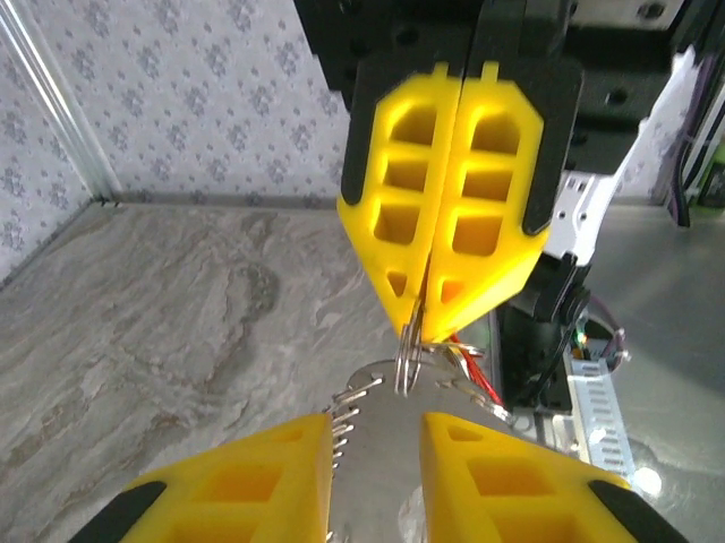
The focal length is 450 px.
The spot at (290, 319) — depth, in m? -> 0.584 metres.
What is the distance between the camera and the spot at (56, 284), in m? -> 0.665 metres.
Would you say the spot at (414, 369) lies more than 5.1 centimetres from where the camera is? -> Yep.
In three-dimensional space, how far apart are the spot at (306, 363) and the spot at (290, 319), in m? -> 0.076 metres.
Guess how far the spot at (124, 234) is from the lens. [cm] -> 74.8 centimetres.
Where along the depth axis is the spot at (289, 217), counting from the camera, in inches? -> 29.6 inches.
